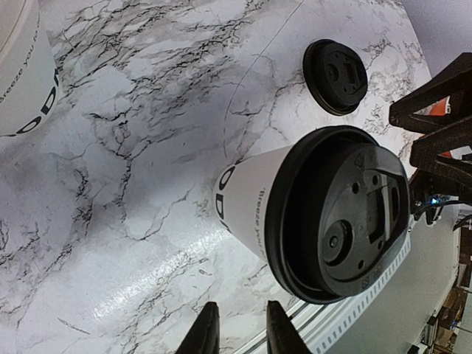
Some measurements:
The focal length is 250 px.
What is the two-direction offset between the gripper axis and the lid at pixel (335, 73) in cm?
right: 9.8, up: 9.4

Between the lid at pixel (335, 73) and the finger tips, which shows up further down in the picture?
The finger tips.

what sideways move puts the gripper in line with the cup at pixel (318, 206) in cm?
right: 2.7

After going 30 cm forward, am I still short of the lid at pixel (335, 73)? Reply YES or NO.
NO.

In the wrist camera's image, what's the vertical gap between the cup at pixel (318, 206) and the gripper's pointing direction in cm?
up: 4.3

